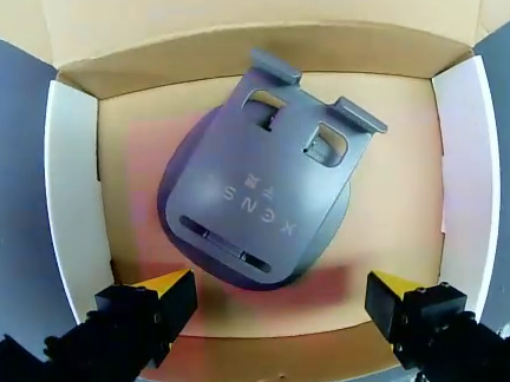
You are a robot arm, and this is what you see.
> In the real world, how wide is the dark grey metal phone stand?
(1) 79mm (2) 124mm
(1) 79mm
